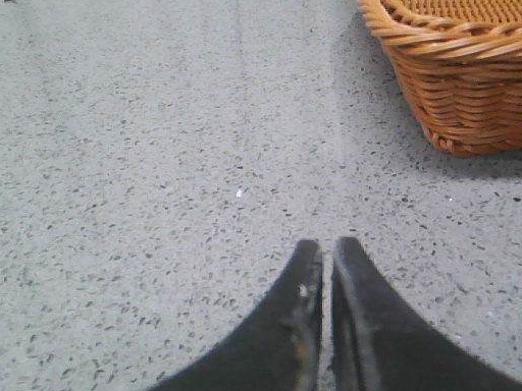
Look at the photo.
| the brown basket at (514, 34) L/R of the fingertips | right |
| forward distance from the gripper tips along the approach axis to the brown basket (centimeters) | 7.7 |
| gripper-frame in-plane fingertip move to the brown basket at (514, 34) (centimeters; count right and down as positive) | (6.5, -5.0) |
